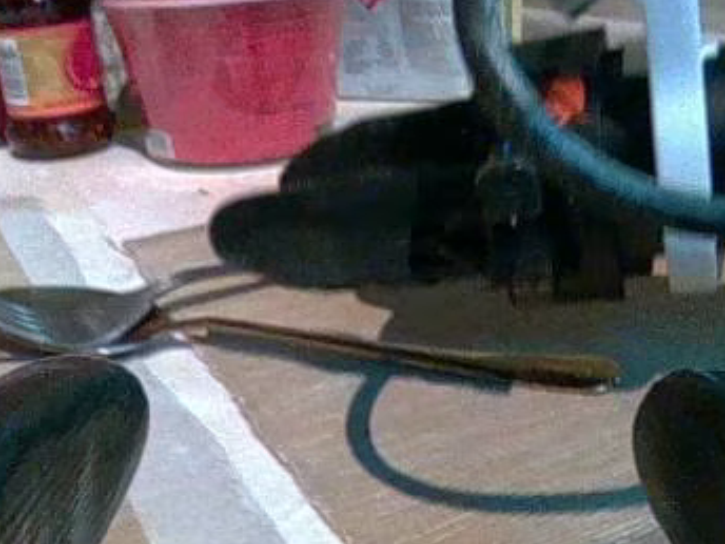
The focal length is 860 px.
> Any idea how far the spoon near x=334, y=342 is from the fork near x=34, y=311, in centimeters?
9.4
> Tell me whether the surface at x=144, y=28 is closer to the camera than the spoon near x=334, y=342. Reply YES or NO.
NO
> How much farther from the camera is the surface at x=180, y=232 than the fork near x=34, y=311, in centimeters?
8.2
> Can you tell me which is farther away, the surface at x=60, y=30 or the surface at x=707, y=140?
surface at x=60, y=30
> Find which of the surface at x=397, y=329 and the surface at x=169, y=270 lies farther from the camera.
surface at x=169, y=270
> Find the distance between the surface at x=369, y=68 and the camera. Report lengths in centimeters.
53.1
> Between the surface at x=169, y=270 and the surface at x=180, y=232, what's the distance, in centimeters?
3.7
